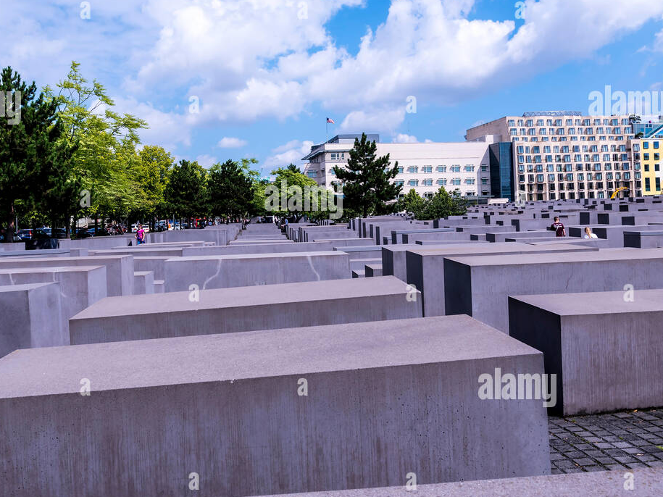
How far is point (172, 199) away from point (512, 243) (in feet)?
163

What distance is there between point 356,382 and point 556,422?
2.79m

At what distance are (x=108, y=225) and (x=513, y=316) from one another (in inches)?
2496

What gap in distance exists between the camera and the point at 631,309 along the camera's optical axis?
6.08 meters

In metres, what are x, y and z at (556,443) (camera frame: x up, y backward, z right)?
(-1.67, -5.30, 1.93)

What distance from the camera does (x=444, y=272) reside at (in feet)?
29.8

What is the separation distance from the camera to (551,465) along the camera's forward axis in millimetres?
4579

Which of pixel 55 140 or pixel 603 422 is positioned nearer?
pixel 603 422

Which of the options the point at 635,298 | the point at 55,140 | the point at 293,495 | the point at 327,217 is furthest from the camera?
the point at 327,217

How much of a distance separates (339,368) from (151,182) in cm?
5679

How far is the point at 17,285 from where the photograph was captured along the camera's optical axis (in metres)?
7.75

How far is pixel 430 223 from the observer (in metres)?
30.9

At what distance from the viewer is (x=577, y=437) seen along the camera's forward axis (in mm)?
5427

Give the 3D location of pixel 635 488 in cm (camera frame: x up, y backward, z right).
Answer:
(-95, -247, 120)

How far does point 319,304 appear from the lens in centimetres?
689

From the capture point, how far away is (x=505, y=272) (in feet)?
26.1

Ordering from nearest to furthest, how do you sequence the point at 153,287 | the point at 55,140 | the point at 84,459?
the point at 84,459 < the point at 153,287 < the point at 55,140

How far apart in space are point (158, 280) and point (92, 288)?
4570 millimetres

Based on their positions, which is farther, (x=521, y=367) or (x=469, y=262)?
(x=469, y=262)

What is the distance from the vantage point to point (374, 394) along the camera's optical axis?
4.01 metres

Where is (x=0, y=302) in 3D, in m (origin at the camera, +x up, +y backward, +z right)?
(-0.65, -7.02, -3.97)

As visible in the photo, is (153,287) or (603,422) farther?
(153,287)

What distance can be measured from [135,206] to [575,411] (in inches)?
1539
